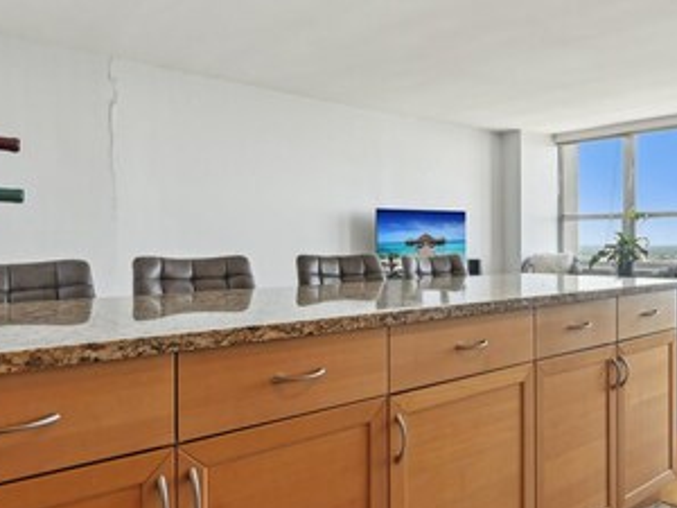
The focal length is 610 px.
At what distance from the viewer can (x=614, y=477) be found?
1.87 m

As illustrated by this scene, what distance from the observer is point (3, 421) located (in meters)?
0.98

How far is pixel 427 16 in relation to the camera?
12.1 feet

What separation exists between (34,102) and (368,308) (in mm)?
4249

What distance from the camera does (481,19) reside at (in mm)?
3657

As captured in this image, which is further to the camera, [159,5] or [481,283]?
[159,5]

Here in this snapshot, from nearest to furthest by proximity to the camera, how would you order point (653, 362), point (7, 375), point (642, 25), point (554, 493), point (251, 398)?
point (7, 375), point (251, 398), point (554, 493), point (653, 362), point (642, 25)

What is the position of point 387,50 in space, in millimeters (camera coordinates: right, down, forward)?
(393, -1500, 4471)

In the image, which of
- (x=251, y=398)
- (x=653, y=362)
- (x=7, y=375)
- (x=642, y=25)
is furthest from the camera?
(x=642, y=25)

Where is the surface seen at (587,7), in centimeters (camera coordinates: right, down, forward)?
(148, -146, 332)

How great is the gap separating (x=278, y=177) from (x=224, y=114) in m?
0.74

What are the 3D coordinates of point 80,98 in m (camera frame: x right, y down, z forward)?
(-1.84, -1.17, 5.06)

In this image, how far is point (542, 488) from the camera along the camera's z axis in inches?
65.8

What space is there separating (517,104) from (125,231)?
3.80 meters

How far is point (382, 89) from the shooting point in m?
5.65

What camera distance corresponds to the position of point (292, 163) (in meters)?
6.11

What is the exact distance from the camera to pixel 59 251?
502cm

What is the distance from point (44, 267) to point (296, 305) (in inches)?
48.0

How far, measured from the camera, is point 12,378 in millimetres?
987

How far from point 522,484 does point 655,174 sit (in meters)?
6.36

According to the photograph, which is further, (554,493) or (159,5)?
(159,5)

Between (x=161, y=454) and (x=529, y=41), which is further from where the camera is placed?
(x=529, y=41)

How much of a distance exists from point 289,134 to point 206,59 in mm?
1216
